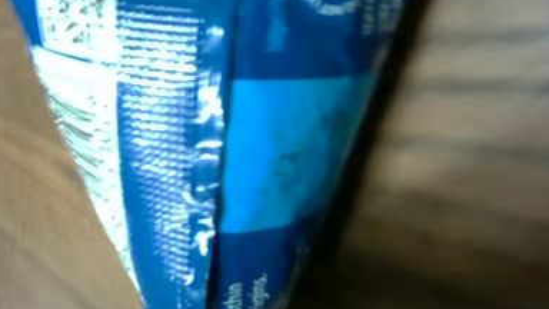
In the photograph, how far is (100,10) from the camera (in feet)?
0.170

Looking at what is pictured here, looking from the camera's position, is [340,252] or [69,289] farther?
[69,289]

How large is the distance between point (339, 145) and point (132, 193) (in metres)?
0.028

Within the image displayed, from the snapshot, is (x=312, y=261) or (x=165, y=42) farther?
(x=312, y=261)

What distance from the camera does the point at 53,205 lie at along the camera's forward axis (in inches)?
6.69

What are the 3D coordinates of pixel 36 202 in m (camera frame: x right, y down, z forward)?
(-0.099, 0.020, 0.182)

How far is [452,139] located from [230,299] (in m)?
0.037

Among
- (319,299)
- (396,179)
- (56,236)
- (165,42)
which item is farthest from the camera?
(56,236)

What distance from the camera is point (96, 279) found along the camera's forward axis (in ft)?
0.547

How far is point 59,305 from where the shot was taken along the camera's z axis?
0.210 metres

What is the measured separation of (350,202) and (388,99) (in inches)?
0.76

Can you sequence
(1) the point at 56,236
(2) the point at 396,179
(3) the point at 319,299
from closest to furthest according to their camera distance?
(2) the point at 396,179 < (3) the point at 319,299 < (1) the point at 56,236

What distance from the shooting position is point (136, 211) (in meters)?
0.062

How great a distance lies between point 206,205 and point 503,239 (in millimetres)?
40

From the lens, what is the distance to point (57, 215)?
6.74 inches

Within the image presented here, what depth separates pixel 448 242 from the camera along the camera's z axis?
0.071 metres

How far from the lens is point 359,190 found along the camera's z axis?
77 mm

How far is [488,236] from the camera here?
0.067 metres

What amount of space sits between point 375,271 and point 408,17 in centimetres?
4.2

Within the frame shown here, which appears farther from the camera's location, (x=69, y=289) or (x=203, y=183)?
(x=69, y=289)

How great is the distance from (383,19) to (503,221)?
0.101 ft

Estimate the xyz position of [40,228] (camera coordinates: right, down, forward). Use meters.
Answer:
(-0.101, 0.032, 0.190)

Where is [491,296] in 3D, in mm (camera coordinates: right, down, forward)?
(30, 20, 69)
